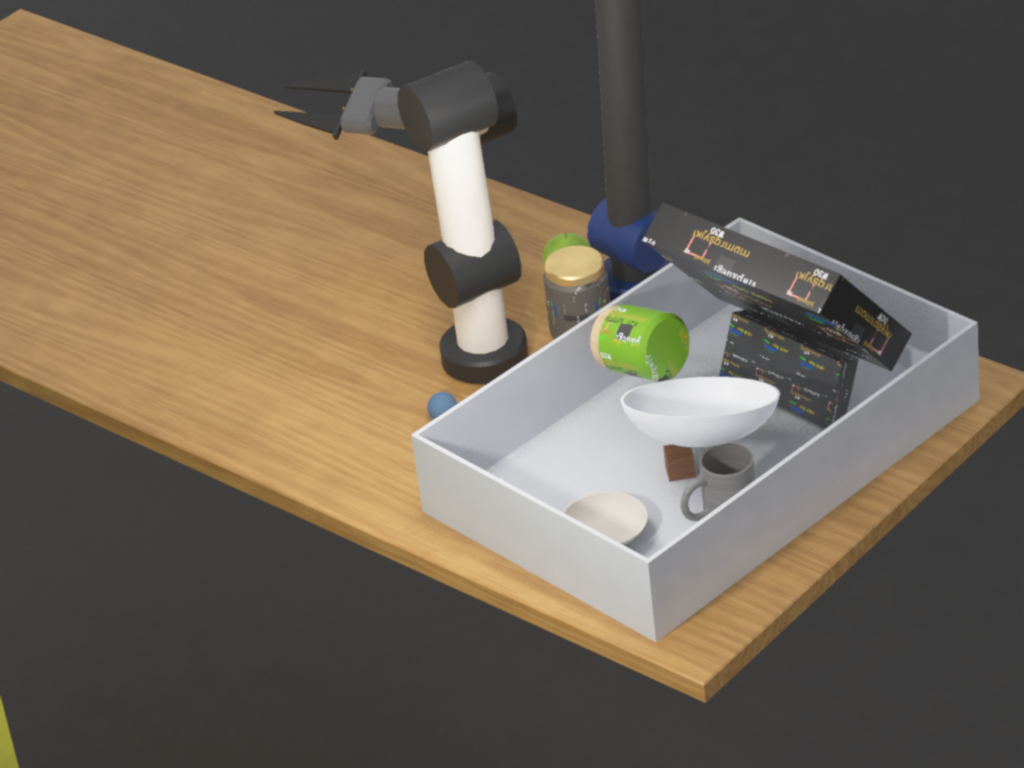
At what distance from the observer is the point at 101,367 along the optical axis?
444.8 cm

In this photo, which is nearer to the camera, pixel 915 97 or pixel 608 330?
pixel 608 330

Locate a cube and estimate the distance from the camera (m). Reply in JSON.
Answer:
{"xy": [679, 462], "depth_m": 4.097}

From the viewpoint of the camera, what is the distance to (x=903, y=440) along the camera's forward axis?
4098mm

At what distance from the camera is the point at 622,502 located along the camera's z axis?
4.062 metres

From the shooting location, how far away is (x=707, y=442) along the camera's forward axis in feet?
13.073

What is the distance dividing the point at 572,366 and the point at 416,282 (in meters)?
0.396

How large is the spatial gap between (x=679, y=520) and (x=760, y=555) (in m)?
0.132

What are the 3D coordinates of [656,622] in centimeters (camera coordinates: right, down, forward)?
(16.9, 27.9, 385.9)

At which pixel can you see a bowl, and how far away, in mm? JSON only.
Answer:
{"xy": [700, 409], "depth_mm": 4118}

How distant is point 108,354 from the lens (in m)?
4.471

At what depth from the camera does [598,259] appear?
433.5 centimetres

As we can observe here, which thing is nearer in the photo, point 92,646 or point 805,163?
point 92,646

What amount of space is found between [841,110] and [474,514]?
2365 millimetres

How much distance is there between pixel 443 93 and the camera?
13.481 feet

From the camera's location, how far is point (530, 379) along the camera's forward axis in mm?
4168

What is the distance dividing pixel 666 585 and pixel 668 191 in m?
2.269

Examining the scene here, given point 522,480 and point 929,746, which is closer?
point 522,480

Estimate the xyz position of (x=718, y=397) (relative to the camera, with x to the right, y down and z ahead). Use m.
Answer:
(0.258, 0.017, 4.123)
